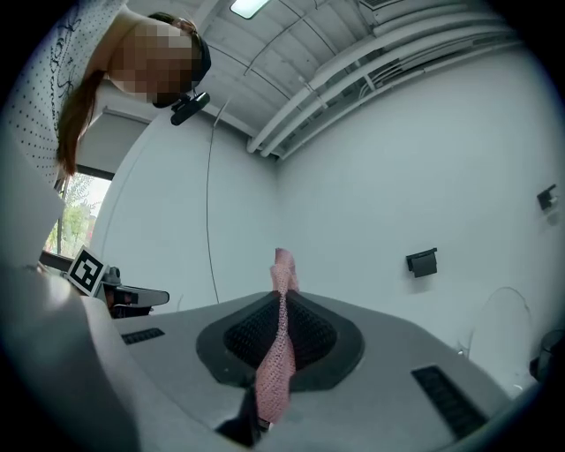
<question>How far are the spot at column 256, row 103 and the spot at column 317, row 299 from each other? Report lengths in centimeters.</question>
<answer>180.4</answer>
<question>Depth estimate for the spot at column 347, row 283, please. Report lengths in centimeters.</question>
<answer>90.3</answer>
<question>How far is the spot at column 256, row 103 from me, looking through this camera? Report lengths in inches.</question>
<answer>45.9</answer>
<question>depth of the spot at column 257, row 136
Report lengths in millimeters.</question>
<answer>1300</answer>
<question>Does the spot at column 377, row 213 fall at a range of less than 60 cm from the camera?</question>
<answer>No</answer>
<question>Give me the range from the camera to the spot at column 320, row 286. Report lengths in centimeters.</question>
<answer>106.4</answer>
